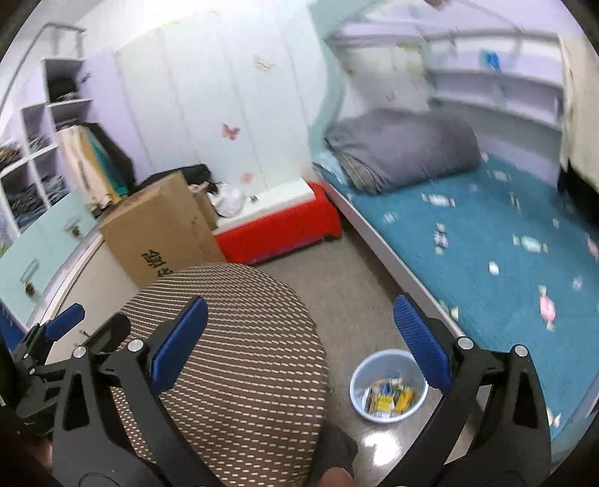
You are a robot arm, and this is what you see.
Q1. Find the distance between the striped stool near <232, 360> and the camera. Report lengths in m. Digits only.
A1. 0.298

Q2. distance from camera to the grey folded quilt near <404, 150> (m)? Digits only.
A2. 1.025

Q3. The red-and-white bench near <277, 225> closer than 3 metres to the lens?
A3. yes

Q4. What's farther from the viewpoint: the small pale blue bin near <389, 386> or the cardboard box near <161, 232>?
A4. cardboard box

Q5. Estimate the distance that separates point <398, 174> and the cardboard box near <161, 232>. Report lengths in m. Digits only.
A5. 1.147

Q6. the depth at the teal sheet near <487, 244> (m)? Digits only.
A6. 0.642

